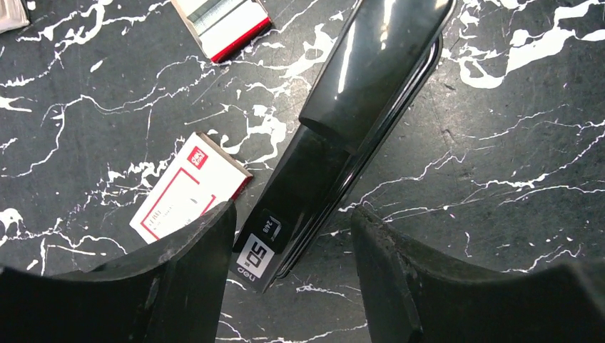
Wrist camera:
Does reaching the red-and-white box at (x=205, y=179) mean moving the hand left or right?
Left, as far as I can tell.

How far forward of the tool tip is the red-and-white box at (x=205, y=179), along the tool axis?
Still 0.9 in.

